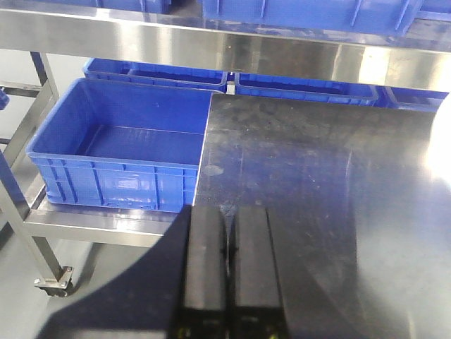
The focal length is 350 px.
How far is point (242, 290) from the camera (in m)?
0.080
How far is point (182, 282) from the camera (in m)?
0.079
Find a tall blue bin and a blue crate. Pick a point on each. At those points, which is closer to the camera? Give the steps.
Tall blue bin: pixel (376, 17), depth ≈ 45.8 cm
Blue crate: pixel (118, 145), depth ≈ 104.1 cm
Depths: 45.8 < 104.1
Answer: tall blue bin
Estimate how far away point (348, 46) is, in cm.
46.6
